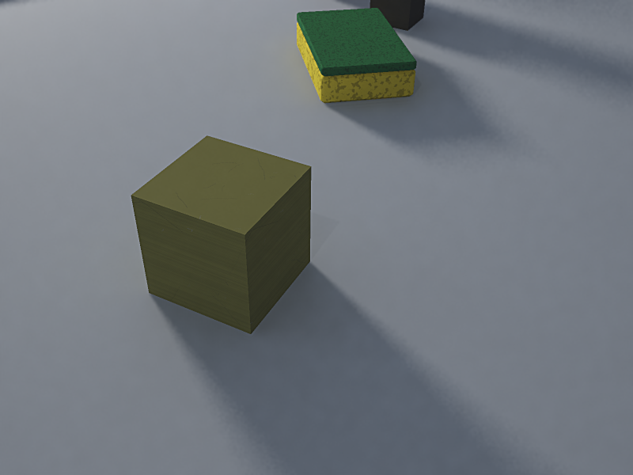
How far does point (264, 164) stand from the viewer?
0.986 feet

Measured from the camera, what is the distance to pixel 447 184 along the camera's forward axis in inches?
15.25

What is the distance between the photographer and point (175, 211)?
27.4 centimetres

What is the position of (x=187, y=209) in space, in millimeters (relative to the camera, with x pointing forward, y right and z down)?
(274, -51, -11)

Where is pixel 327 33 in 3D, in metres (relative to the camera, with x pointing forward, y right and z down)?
(0.485, 0.007, -0.142)

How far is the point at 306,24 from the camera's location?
497 mm

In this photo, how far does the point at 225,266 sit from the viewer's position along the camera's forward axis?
0.912 ft

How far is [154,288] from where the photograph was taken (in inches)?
12.23

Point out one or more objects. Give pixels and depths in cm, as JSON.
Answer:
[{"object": "sponge", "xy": [354, 55], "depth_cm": 45.7}]

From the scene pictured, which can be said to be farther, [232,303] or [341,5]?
[341,5]

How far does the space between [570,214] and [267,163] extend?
0.170 meters

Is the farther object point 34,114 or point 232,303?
point 34,114

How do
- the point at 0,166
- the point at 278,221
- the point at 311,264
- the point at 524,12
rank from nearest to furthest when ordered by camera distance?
the point at 278,221, the point at 311,264, the point at 0,166, the point at 524,12

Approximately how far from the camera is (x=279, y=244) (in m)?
0.294

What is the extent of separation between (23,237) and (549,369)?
254mm

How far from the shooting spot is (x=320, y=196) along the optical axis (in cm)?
37.6

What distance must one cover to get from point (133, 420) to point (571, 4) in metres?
0.532

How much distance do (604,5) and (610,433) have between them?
0.467 metres
